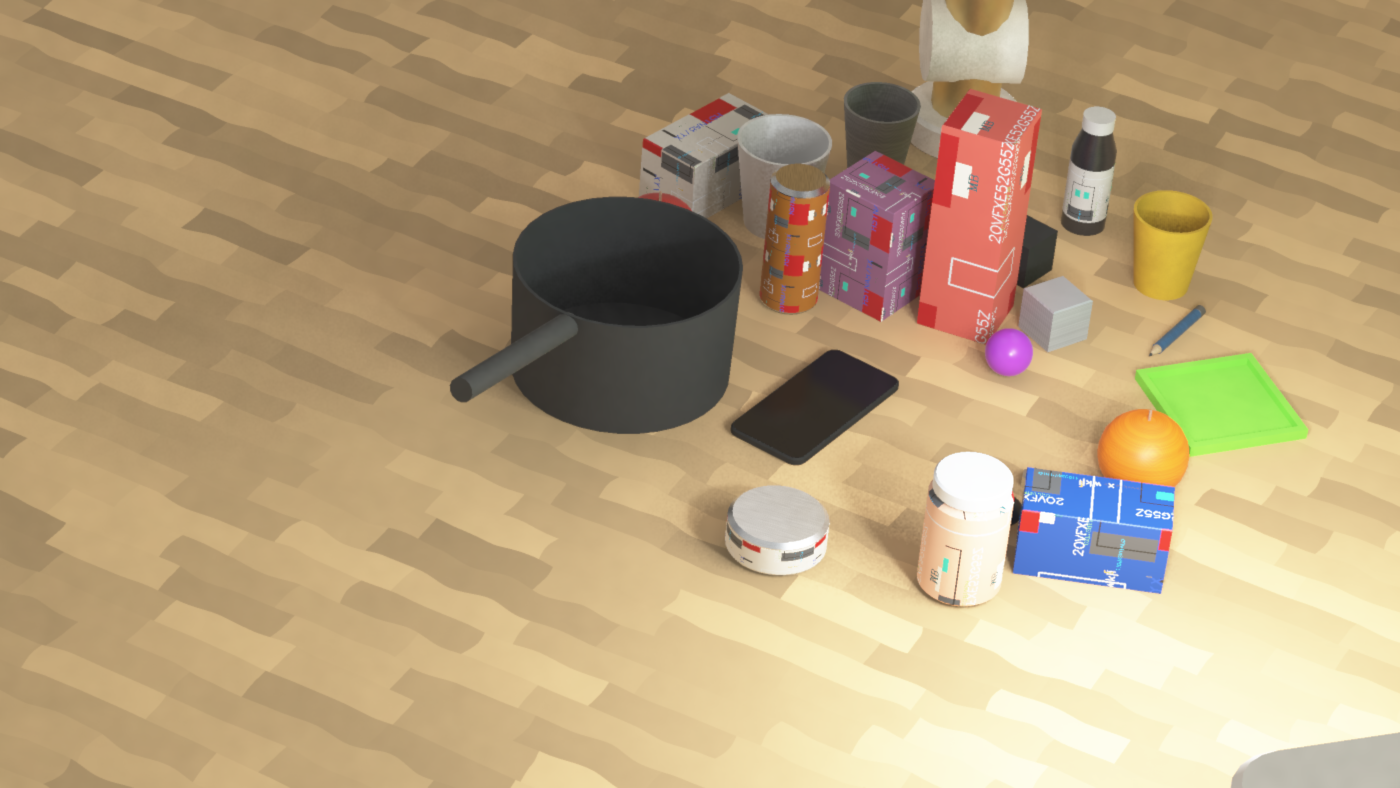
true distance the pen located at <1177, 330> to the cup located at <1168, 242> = 0.08 metres.
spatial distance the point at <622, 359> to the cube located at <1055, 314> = 0.42 metres.
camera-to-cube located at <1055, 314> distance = 3.46 metres.
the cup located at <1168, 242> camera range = 3.51 metres.
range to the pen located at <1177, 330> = 3.51 metres.
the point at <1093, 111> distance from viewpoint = 3.59 metres.
